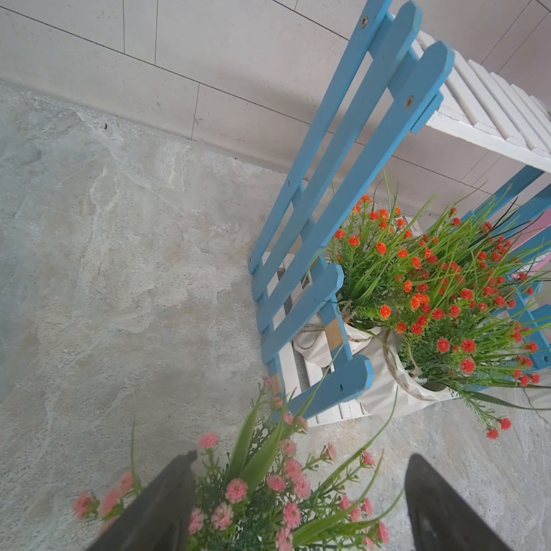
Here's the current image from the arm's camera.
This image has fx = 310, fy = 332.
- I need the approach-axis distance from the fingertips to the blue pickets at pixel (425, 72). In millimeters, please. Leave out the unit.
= 123
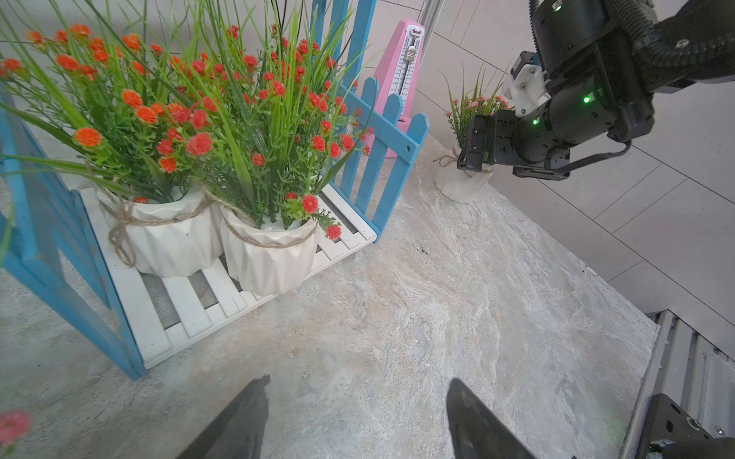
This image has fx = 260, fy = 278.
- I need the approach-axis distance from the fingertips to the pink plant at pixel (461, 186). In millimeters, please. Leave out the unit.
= 382
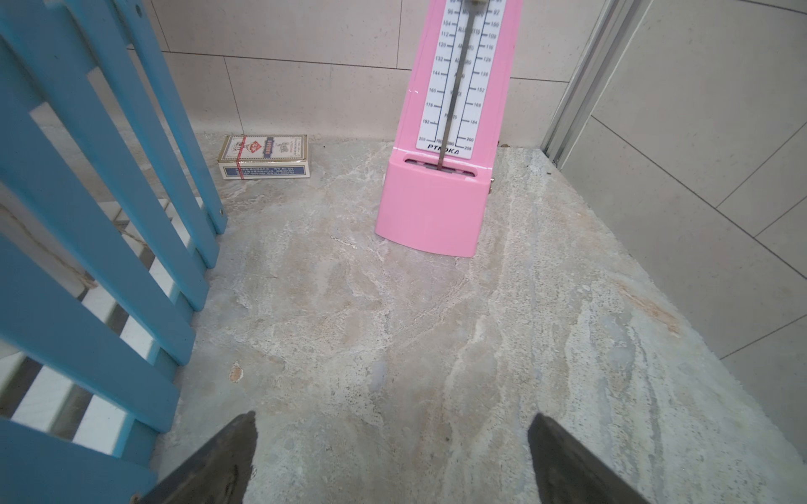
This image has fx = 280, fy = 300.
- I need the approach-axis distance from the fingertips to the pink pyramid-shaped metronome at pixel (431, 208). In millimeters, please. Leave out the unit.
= 157
